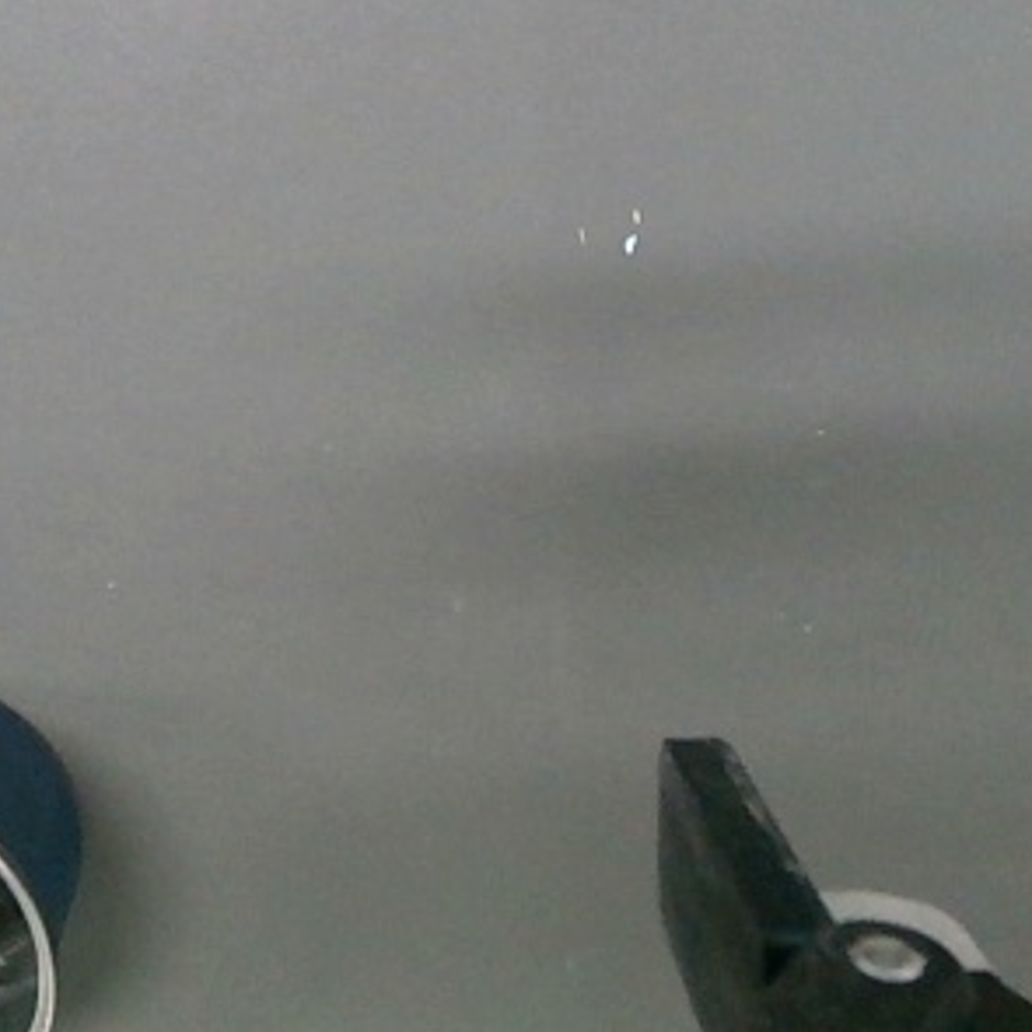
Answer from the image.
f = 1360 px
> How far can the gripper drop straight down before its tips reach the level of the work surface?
The tips are 14.8 in up.
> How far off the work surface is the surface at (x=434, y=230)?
Its height is 0.0 in.
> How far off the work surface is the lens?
The camera is at 20.5 in.
